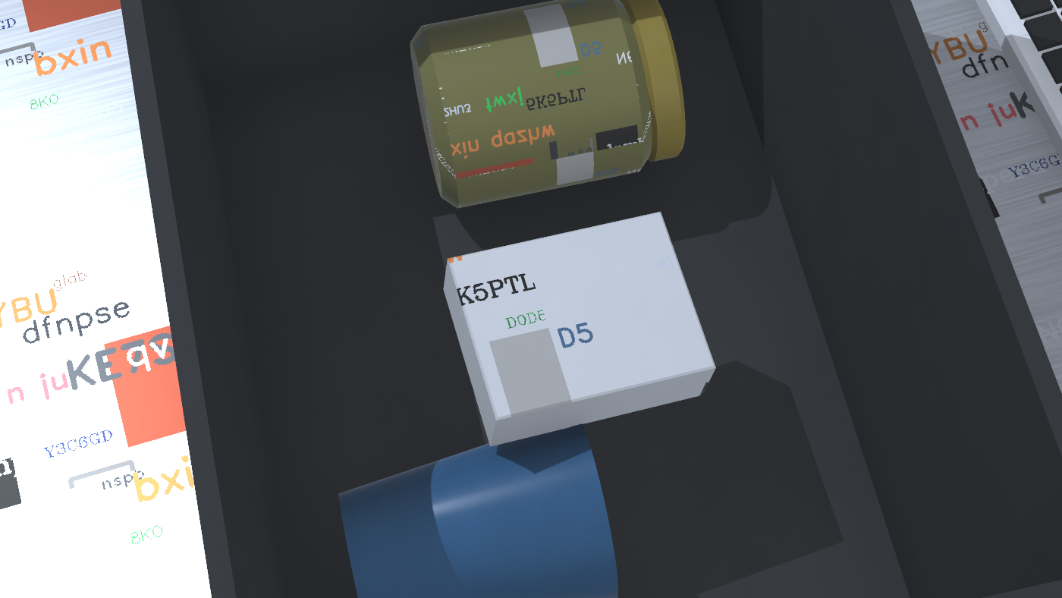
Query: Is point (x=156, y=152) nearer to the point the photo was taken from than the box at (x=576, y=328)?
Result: Yes
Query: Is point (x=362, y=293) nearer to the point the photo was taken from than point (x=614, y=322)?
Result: No
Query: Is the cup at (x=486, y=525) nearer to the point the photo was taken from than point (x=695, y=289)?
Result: Yes
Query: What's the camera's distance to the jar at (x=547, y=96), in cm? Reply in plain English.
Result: From the lens, the jar at (x=547, y=96) is about 77.6 centimeters away.
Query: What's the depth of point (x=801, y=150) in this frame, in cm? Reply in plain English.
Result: The distance from the camera to point (x=801, y=150) is 78.2 centimeters.
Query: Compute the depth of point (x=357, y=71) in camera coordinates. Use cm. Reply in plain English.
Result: The camera's distance to point (x=357, y=71) comes out to 87.2 centimeters.
